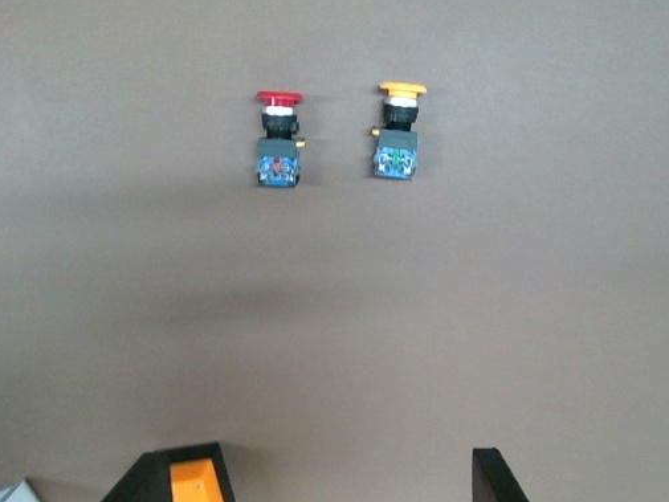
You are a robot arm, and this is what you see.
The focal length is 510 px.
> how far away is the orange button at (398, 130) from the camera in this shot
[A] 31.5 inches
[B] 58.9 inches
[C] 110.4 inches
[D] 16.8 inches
D
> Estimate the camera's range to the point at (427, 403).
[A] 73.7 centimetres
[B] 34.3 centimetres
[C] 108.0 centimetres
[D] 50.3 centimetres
D
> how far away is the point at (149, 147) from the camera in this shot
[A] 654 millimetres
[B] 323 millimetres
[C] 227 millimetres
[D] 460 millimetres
D
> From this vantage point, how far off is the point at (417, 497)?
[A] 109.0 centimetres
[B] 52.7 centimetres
B
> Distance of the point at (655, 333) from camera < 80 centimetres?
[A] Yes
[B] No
A
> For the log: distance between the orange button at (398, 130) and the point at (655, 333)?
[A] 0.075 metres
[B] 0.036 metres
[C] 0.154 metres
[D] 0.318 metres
D
